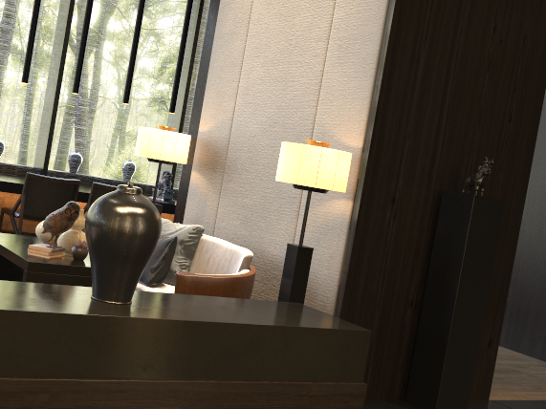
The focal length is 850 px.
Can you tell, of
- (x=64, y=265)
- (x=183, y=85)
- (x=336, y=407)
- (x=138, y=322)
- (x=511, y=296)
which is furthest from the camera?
(x=183, y=85)

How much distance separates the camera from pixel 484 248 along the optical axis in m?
4.61

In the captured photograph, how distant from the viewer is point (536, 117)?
514cm

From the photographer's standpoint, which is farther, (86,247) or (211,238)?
(211,238)

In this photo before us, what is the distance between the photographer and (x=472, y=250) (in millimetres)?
4568

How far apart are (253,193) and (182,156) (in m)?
0.76

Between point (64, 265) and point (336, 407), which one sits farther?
point (64, 265)

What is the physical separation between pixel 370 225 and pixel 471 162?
2.60 ft

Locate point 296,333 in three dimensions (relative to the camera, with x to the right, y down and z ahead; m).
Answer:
(0.10, 0.55, 3.60)

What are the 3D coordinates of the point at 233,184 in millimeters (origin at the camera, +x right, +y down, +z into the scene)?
(-262, -131, 5644)

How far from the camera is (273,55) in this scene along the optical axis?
5429mm

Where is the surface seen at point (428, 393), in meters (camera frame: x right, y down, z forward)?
(0.85, 1.03, 4.62)

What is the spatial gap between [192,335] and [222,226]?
2409 millimetres

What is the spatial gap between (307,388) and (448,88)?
6.51 feet

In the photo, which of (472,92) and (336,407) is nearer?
(336,407)

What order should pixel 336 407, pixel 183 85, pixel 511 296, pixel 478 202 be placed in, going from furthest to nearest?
pixel 183 85, pixel 511 296, pixel 478 202, pixel 336 407

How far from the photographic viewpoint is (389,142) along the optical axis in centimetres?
454

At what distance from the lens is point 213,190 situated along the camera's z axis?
5.86m

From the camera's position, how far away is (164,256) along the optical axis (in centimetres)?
510

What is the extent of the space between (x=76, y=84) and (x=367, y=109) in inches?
159

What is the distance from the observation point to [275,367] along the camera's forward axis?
3.56 meters

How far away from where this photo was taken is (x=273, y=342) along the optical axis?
139 inches

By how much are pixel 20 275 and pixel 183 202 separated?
1482mm
